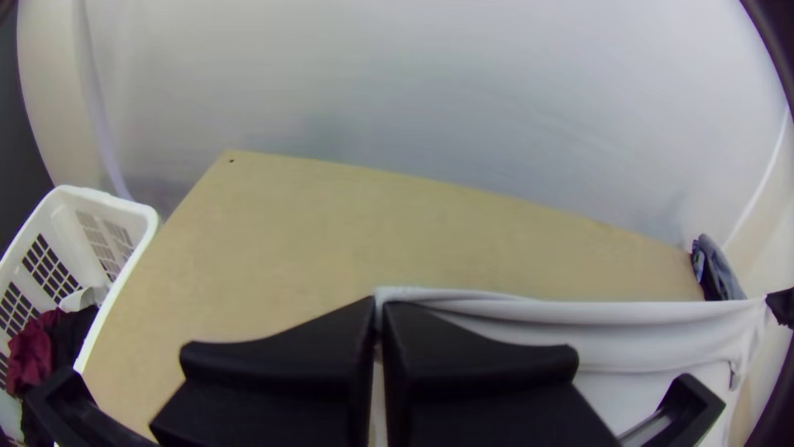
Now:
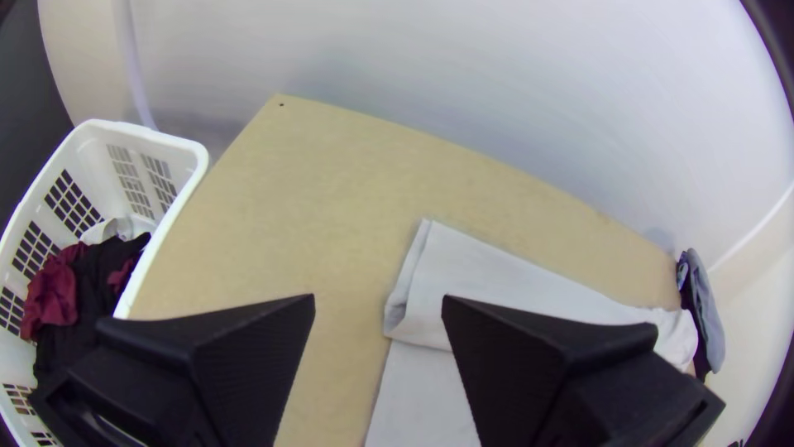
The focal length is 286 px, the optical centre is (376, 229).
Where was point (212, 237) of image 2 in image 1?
[154, 307]
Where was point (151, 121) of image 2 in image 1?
[123, 187]
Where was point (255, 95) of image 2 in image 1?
[214, 155]
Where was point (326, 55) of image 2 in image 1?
[275, 103]
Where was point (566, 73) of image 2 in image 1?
[534, 76]
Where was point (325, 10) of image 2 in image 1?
[267, 54]
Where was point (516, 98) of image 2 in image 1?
[484, 116]
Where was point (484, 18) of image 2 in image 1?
[432, 33]
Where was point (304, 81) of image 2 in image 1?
[258, 134]
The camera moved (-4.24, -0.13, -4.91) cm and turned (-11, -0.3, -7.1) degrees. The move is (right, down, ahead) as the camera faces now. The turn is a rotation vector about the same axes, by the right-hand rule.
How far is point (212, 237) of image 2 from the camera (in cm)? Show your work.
In image 1: (154, 307)
Lens distortion: too large to triangulate
Depth by eye ~ 25.1 cm
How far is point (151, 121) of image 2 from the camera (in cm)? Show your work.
In image 1: (123, 187)
Lens distortion: too large to triangulate
Depth by eye ~ 52.7 cm
